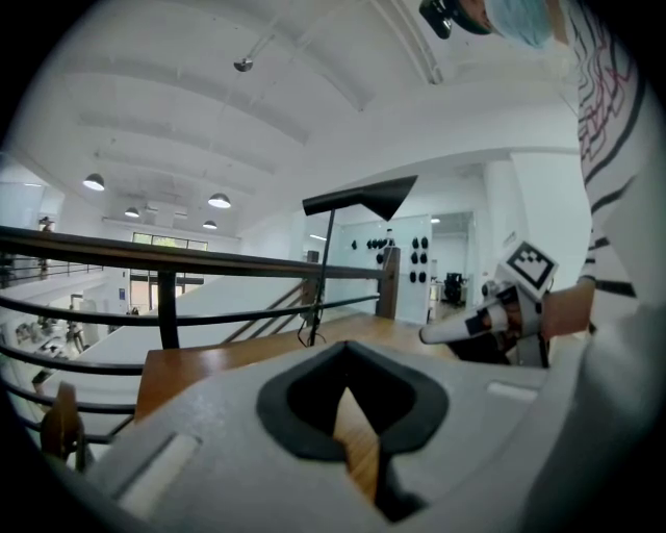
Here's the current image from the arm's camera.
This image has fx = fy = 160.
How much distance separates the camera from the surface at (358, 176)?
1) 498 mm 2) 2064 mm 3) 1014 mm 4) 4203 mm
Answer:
2)
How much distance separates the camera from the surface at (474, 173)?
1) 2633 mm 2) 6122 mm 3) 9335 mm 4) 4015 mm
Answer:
1)
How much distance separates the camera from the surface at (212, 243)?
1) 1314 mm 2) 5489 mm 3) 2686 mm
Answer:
2)
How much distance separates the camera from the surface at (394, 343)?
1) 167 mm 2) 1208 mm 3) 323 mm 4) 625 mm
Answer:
4)
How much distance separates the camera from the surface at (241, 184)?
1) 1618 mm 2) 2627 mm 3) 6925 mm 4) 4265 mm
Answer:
4)
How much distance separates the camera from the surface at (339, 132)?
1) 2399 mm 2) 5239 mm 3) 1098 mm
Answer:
1)
